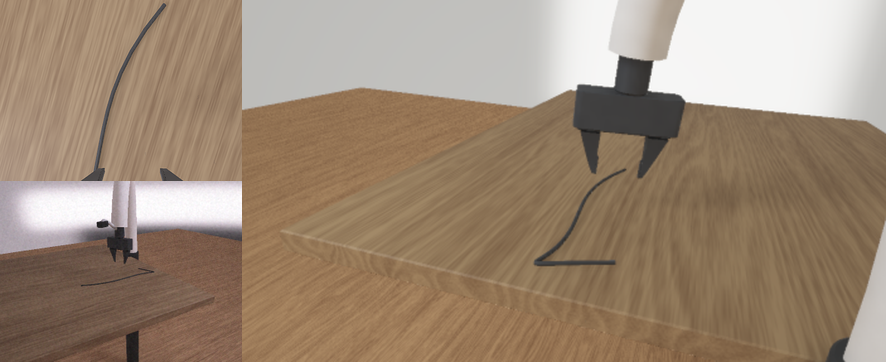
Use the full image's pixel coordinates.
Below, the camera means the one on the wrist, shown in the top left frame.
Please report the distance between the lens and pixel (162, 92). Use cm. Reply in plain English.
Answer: Along the camera's viewing axis, pixel (162, 92) is 22.7 centimetres out.
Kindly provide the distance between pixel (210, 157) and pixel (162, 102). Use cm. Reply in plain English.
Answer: The real-world distance between pixel (210, 157) and pixel (162, 102) is approximately 9.7 centimetres.
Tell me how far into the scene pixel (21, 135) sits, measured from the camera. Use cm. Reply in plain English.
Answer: Seen from the camera, pixel (21, 135) lies at a depth of 24.9 centimetres.
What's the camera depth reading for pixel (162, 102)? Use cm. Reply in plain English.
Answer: Pixel (162, 102) appears at a camera distance of 22.7 centimetres.
